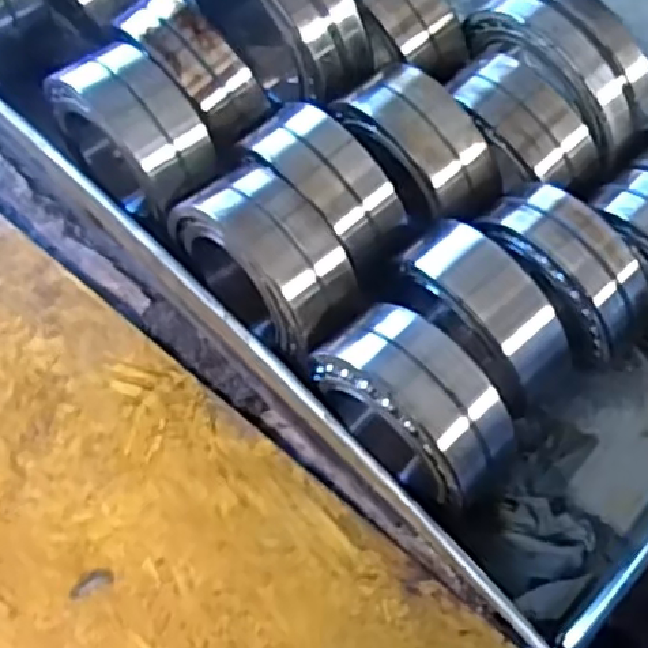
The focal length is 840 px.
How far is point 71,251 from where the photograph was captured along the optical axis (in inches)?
36.61

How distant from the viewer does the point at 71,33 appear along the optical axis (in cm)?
81.0

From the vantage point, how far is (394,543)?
808 mm

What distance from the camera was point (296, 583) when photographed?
807 mm

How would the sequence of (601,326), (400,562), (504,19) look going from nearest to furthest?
1. (601,326)
2. (504,19)
3. (400,562)

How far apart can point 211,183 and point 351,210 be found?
0.409 feet

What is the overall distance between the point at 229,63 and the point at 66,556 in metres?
0.470

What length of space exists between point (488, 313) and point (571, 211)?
11.7cm

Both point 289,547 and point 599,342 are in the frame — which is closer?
point 599,342

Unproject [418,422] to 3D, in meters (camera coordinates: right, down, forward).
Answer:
(0.068, 0.068, 0.589)

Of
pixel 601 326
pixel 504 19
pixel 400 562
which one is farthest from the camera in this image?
pixel 400 562

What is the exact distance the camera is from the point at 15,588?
82.0cm

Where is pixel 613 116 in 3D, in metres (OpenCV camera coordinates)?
(0.244, -0.175, 0.672)

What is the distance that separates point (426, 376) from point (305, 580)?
0.964 feet

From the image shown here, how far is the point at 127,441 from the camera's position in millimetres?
857

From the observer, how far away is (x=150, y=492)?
0.840 metres

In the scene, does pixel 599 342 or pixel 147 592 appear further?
pixel 147 592

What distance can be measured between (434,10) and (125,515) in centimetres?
54.7

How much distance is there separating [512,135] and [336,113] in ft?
0.501

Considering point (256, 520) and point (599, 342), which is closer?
point (599, 342)

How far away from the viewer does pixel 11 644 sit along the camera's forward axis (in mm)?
795

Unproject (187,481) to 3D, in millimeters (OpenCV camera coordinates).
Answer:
(-126, 148, 839)

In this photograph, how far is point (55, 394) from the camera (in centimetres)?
86.7
